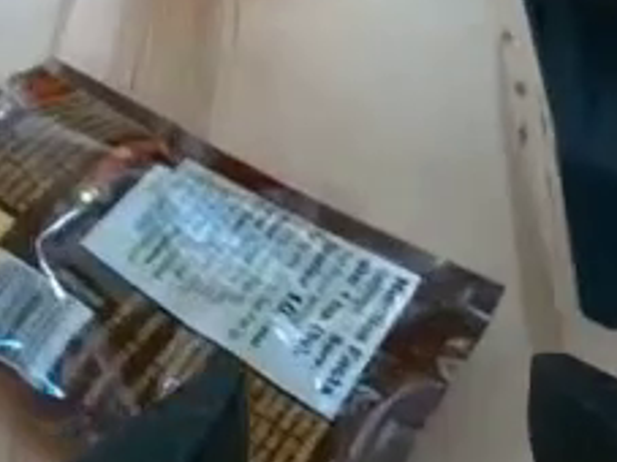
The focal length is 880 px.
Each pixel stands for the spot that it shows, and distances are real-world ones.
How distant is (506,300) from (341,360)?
53mm

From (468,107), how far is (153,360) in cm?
13.3

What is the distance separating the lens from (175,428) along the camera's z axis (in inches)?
3.24

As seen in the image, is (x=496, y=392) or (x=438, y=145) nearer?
(x=496, y=392)

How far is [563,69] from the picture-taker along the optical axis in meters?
0.180

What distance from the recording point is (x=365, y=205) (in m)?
0.226

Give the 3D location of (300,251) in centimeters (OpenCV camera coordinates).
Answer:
(-0.2, 0.5, 19.7)

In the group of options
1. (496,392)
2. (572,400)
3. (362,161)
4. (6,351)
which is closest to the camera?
(572,400)

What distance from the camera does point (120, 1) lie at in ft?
0.870

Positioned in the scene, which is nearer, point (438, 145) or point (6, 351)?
point (6, 351)

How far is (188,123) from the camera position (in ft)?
0.769

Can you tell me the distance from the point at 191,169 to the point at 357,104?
0.066 metres

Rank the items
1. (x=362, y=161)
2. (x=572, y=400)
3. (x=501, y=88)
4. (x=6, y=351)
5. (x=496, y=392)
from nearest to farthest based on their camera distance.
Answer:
(x=572, y=400) < (x=6, y=351) < (x=496, y=392) < (x=362, y=161) < (x=501, y=88)

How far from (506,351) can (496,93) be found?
0.313ft

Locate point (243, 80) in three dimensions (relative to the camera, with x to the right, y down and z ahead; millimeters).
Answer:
(-19, -43, 250)

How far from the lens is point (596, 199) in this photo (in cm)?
18.4

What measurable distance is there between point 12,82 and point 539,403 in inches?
6.39

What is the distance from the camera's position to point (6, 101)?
0.206 m

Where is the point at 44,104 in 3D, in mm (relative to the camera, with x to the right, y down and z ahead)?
(-63, -30, 208)

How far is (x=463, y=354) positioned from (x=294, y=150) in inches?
2.95

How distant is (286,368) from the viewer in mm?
177

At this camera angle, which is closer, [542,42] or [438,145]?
[542,42]

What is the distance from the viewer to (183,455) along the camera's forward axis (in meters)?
0.076
